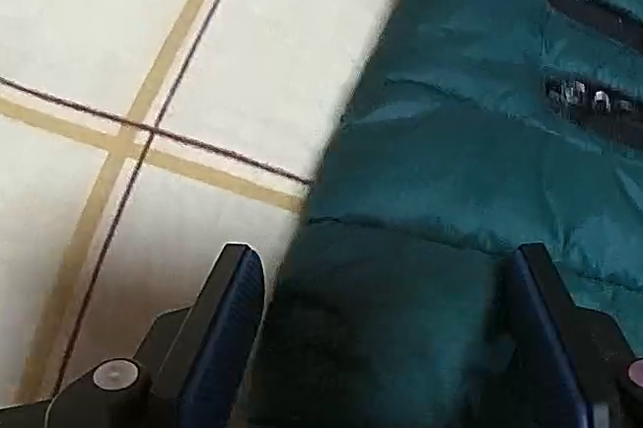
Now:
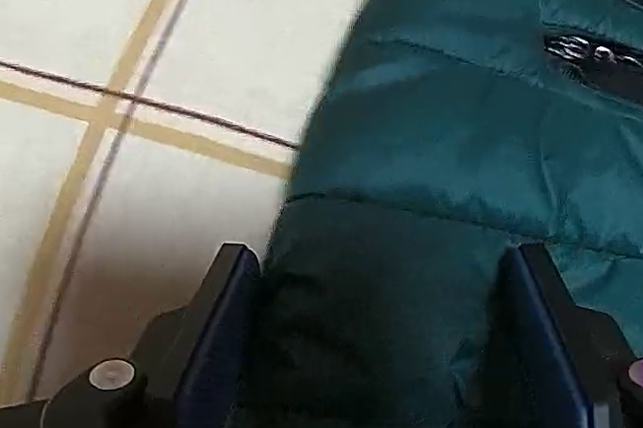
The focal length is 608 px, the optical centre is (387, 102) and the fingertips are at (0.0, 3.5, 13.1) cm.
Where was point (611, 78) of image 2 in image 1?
[608, 123]
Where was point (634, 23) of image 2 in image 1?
[630, 69]
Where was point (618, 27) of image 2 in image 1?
[615, 73]
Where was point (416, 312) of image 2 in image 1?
[420, 330]
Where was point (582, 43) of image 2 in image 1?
[581, 89]
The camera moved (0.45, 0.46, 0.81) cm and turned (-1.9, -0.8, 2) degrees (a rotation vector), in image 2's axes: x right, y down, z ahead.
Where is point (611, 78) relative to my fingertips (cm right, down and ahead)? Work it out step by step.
Match in image 1: (608, 123)
Lens distortion: too large to triangulate
Depth by eye ~ 15.4 cm
Right of the camera ~ 6.0 cm
Down from the camera ~ -0.6 cm
Offset = (right, down, depth) - fingertips = (6.0, -0.6, 15.4) - (0.0, 3.5, 13.1) = (6.0, -4.1, 2.3) cm
Between the fingers? no
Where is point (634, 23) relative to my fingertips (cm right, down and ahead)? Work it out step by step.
Match in image 1: (630, 69)
Lens distortion: too large to triangulate
Depth by eye ~ 17.1 cm
Right of the camera ~ 7.4 cm
Down from the camera ~ -2.4 cm
Offset = (right, down, depth) - fingertips = (7.4, -2.4, 17.1) - (0.0, 3.5, 13.1) = (7.4, -5.9, 4.0) cm
Between the fingers? no
